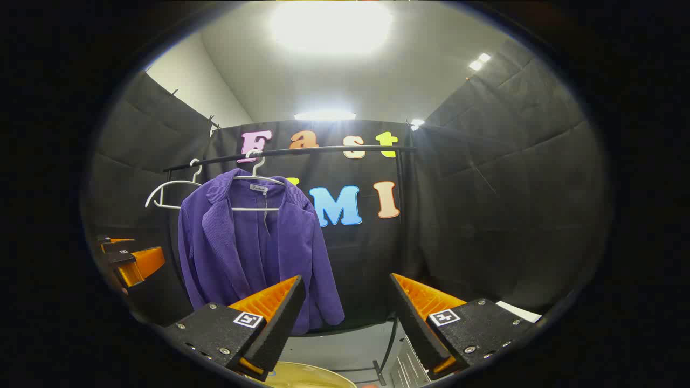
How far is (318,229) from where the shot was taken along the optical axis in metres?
0.517

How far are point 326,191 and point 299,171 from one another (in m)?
0.254

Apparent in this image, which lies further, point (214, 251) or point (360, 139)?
point (360, 139)

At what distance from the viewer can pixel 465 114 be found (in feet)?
2.117

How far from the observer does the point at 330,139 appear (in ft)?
4.261

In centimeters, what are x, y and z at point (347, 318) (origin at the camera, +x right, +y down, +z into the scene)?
(1.5, 100.5, 98.5)

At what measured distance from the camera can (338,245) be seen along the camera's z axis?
1.081m

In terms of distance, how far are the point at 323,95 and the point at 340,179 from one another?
2.140m

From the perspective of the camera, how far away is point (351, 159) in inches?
49.47

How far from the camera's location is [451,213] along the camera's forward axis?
0.809 m

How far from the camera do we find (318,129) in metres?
1.312

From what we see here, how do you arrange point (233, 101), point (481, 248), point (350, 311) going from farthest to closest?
point (233, 101) > point (350, 311) > point (481, 248)

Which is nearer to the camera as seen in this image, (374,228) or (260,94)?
(374,228)

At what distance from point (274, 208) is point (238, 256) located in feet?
0.601

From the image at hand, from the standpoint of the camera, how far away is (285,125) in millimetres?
1276

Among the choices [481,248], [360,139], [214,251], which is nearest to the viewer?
[214,251]

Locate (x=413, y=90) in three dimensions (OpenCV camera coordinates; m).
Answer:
(1.118, -2.019, 2.196)

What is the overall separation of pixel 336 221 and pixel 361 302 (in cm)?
70.7

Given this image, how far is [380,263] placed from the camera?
1.088m

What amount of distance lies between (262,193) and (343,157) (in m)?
0.891

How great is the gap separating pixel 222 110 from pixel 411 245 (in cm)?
319.1

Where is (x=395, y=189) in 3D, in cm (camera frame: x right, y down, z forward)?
(36.0, -6.9, 120.9)

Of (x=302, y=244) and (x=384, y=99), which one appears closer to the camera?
(x=302, y=244)
